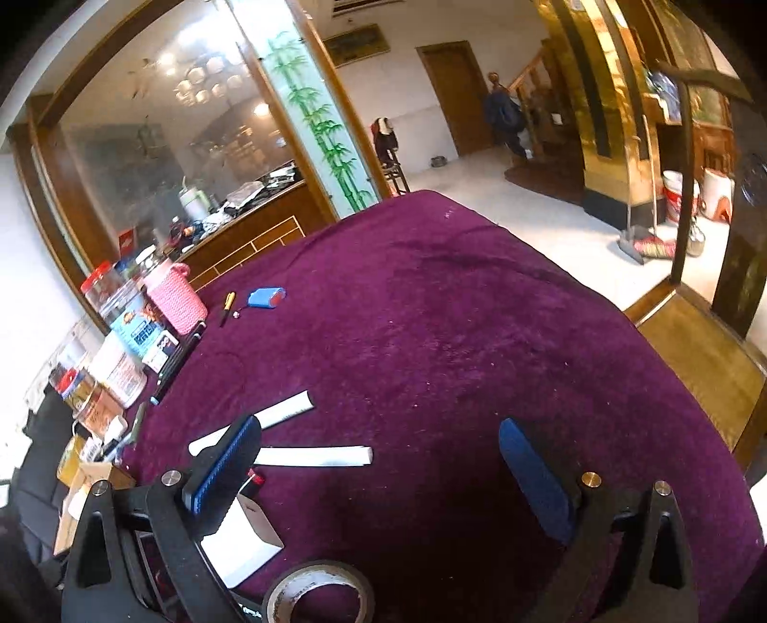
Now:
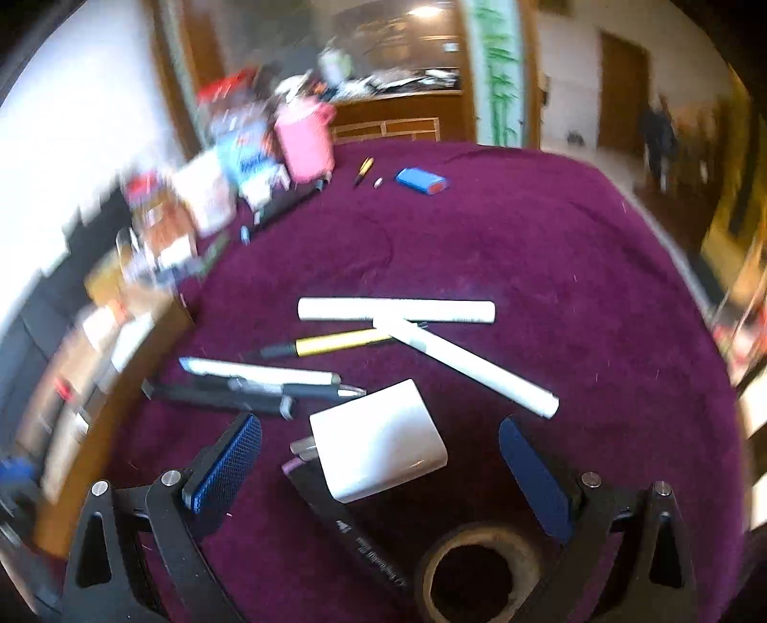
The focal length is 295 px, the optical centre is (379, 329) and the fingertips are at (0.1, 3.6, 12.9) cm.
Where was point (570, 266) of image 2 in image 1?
[387, 313]
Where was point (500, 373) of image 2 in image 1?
[314, 452]
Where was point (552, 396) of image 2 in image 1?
[364, 447]
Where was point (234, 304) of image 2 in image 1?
[156, 459]
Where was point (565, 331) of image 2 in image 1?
[380, 379]
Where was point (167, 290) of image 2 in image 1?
[114, 460]
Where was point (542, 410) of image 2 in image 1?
[360, 461]
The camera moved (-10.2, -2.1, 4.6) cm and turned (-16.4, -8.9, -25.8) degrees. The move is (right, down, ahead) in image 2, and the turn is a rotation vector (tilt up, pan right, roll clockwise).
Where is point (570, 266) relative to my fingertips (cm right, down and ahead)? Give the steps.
Same point in image 1: (387, 313)
Lens distortion: too large to triangulate
Estimated depth: about 22.7 cm
Right of the camera: about 17.7 cm
Down from the camera: about -5.9 cm
Offset = (right, down, depth) - fingertips = (17.7, -5.9, 22.7) - (0.1, 3.6, 12.9) = (17.6, -9.5, 9.8) cm
Would the fingertips close on that exact spot? no
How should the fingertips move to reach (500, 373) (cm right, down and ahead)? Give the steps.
Same point in image 1: (314, 452)
Lens distortion: too large to triangulate
Estimated depth: about 15.9 cm
Right of the camera: about 7.0 cm
Down from the camera: about 2.5 cm
Offset = (right, down, depth) - fingertips = (7.0, 2.5, 15.9) - (0.1, 3.6, 12.9) = (6.9, -1.1, 3.0) cm
Would the fingertips close on that exact spot? no
